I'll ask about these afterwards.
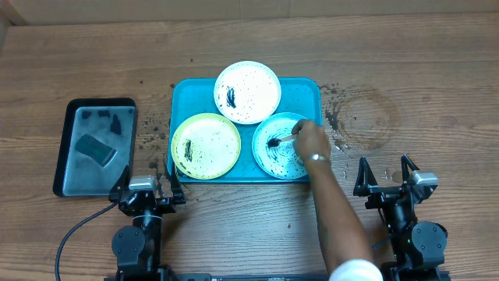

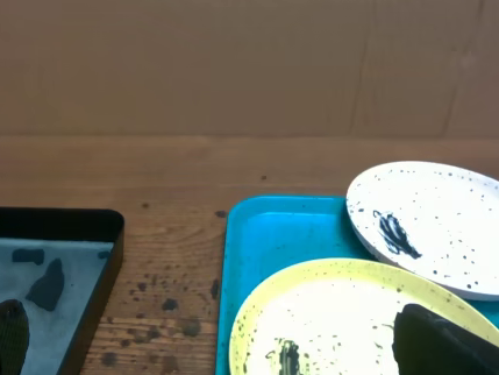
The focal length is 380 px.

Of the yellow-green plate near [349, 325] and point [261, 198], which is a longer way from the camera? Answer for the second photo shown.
Point [261, 198].
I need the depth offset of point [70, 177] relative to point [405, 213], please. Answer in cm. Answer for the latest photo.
~7.8 centimetres.
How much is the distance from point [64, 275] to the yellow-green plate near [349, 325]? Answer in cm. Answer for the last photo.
~24.0 centimetres.
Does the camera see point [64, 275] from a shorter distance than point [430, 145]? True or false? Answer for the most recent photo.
True.
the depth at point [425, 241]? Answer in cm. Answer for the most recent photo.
~37.0 centimetres.
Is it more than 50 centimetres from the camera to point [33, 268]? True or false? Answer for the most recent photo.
False.
